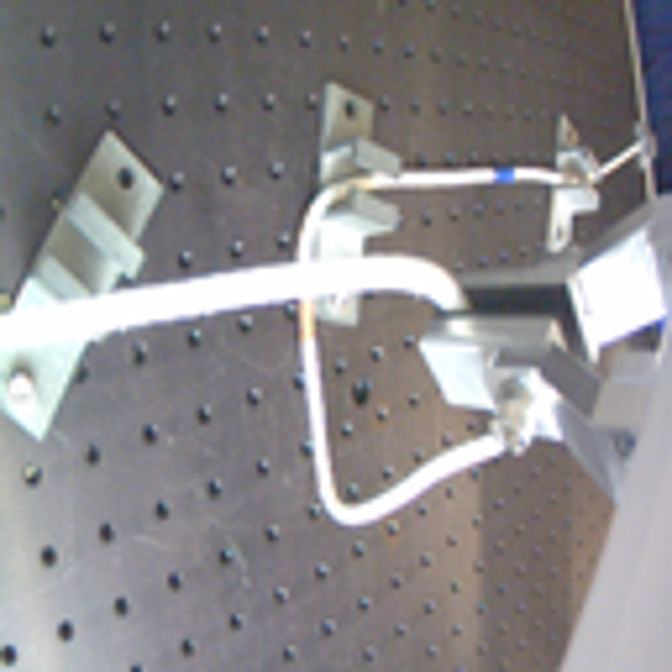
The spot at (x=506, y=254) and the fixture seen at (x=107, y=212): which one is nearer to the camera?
The nearer one is the fixture seen at (x=107, y=212).
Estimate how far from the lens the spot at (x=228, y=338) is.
Its depth is about 22.7 centimetres.
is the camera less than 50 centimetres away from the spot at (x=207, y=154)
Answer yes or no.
yes
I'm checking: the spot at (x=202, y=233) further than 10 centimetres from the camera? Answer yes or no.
yes
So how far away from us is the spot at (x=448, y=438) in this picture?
Close to 31.1 centimetres.
